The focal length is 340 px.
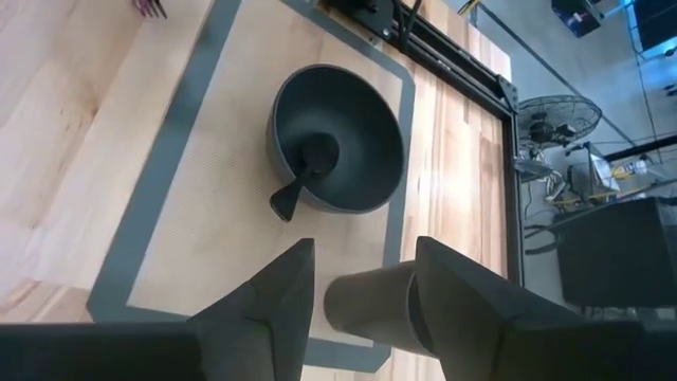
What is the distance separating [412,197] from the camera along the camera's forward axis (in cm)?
46.3

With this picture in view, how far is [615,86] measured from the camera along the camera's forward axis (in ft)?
12.629

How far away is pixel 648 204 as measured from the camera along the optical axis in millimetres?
1857

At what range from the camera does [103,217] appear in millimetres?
268

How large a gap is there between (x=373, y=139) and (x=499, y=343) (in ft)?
1.112

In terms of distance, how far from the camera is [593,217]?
2.072 meters

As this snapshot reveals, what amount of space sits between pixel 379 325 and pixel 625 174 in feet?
10.647

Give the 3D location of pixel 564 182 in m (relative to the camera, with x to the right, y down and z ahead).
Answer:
(1.692, -0.077, 2.524)

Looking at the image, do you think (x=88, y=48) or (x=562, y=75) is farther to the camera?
(x=562, y=75)

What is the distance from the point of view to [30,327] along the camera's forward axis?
36 mm

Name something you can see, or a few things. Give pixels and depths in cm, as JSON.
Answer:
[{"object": "spoon", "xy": [319, 153], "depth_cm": 37.0}]

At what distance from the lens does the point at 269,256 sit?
0.335 metres

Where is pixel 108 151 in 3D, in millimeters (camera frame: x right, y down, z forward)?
(-187, -34, 281)

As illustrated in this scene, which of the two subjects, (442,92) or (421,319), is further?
(442,92)

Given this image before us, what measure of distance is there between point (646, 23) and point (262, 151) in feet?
19.180

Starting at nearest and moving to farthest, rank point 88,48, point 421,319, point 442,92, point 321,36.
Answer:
point 421,319 < point 88,48 < point 321,36 < point 442,92

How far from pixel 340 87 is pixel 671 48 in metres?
5.978

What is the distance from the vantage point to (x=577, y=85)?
324.8 centimetres
